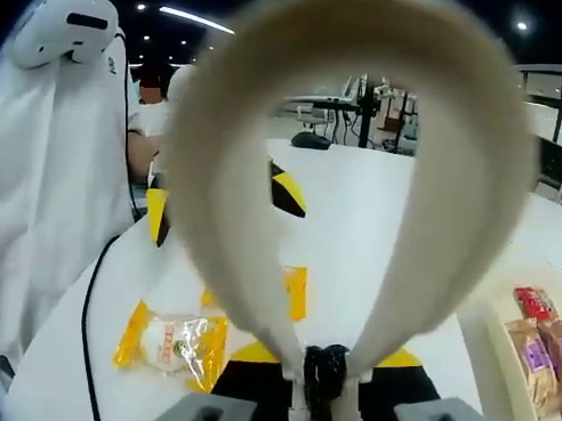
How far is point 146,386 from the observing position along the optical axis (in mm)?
96

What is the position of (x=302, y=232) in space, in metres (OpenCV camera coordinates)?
(0.022, 0.022, 0.245)

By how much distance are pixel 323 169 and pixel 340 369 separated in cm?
36.7

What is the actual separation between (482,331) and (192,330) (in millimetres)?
209

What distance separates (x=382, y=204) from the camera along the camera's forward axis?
0.310 m

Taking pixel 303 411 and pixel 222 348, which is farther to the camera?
pixel 222 348

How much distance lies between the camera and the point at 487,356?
9.8 cm

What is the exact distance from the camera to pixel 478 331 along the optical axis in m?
0.120

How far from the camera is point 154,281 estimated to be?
17.5 cm

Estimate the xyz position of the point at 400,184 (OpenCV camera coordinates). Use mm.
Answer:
(211, -50, 391)

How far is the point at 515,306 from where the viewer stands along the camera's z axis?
0.121 meters

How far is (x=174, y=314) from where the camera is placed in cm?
14.4

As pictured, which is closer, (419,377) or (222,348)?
(419,377)

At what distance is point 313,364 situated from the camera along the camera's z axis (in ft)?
0.346

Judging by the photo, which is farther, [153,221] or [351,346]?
[153,221]

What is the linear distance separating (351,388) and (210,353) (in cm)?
7.9

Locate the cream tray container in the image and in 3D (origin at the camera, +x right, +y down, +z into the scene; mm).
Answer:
(494, 359), at (147, 106, 94)

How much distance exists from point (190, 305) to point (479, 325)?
0.224 meters
